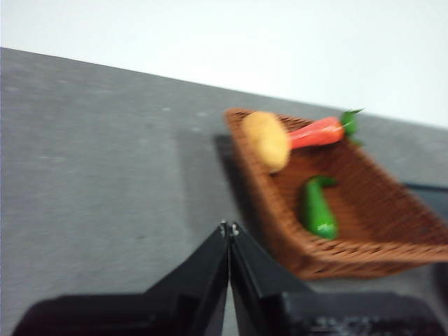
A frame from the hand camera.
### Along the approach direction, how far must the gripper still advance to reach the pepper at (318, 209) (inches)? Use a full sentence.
Along the tool axis, the pepper at (318, 209) sits beyond the tool tip by 7.2 inches.

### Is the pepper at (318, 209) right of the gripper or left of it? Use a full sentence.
To reach the pepper at (318, 209), the hand has to go right.

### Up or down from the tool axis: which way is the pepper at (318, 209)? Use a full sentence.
For pointing at the pepper at (318, 209), the required vertical shift in the gripper frame is down.

